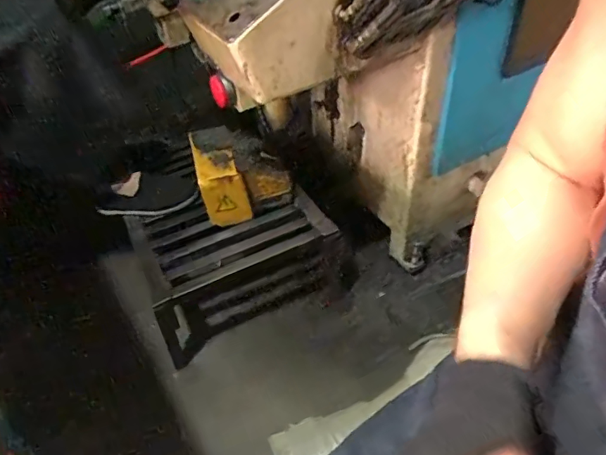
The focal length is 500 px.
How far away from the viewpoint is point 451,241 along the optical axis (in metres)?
1.391

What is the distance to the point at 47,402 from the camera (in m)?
1.104

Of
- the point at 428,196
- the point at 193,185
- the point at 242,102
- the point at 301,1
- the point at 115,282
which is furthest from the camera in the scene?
the point at 193,185

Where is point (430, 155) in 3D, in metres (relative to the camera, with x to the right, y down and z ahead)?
(0.287, -0.163, 1.151)

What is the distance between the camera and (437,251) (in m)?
1.386

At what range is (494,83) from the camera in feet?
3.699

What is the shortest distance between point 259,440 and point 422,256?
0.651 meters

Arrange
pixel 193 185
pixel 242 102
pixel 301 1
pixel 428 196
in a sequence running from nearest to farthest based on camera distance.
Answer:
pixel 301 1, pixel 242 102, pixel 428 196, pixel 193 185

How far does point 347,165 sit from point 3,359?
95.7cm

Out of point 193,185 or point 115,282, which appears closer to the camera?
point 115,282

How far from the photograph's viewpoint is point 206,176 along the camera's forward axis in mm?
1138

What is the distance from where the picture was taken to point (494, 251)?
336 mm

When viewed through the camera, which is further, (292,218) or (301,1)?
(292,218)

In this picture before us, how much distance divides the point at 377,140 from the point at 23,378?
1011mm

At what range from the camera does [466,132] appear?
116.9cm

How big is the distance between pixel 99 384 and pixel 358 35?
959 millimetres

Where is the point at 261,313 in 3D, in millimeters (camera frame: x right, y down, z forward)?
(-109, 223, 1284)

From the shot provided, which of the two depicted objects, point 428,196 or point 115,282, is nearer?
point 115,282

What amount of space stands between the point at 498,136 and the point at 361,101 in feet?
1.118

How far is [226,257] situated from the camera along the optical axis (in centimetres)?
113.7

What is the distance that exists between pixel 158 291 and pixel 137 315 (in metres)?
0.116

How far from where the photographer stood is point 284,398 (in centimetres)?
131.8

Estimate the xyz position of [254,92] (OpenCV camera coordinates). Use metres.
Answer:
(-0.081, -0.228, 0.832)
